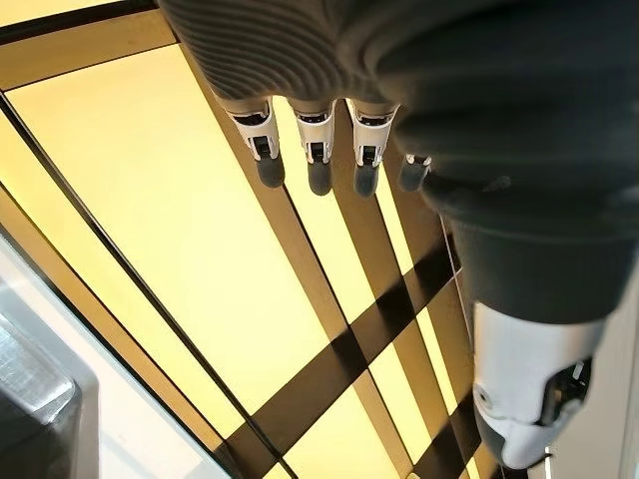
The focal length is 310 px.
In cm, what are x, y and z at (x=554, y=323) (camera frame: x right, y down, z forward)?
(5.0, 1.5, 6.9)

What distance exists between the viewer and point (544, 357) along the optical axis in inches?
2.96

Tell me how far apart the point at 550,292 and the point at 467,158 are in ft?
0.109

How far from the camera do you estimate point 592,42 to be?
41 mm

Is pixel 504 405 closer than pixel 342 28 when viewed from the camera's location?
No

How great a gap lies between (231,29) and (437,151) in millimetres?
50

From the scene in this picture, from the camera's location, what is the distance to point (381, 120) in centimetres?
13.8

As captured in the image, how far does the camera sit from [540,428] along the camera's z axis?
90 mm

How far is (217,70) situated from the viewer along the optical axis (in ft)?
0.256

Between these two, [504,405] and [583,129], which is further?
[504,405]

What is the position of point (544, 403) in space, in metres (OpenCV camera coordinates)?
(0.059, 0.040, 0.085)

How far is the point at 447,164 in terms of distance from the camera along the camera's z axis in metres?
0.061

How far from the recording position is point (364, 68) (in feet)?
0.210

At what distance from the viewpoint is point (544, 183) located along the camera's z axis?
0.175ft

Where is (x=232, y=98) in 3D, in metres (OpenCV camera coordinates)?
(-0.027, -0.045, 0.089)

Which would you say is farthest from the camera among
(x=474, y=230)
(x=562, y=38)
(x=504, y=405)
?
(x=504, y=405)

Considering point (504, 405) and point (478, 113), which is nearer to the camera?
point (478, 113)

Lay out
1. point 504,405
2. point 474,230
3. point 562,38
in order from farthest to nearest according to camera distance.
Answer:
point 504,405
point 474,230
point 562,38

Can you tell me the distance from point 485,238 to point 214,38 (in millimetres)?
72

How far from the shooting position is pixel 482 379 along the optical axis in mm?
91

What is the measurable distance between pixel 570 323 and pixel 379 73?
2.59 inches

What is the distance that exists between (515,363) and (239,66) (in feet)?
0.330

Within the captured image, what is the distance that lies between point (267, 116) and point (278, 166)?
3.5 cm
